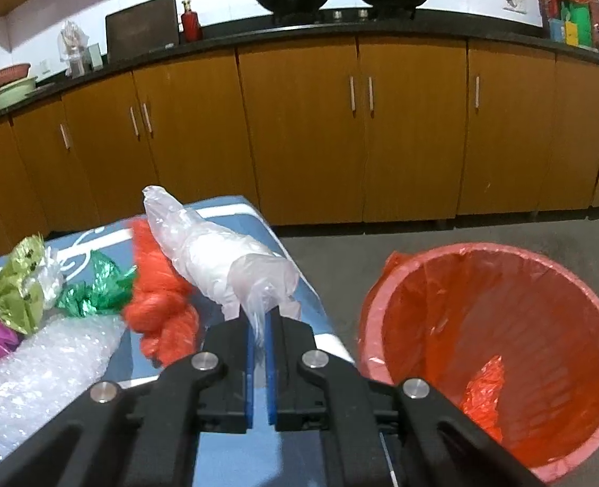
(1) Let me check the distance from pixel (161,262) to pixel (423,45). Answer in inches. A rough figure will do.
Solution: 39
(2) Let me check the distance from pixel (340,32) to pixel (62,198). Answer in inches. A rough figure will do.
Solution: 53
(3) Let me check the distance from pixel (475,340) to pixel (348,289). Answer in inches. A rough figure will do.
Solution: 26
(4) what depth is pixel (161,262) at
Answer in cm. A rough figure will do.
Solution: 21
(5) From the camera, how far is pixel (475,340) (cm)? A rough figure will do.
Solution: 38
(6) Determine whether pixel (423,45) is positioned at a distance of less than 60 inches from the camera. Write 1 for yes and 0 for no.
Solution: 1
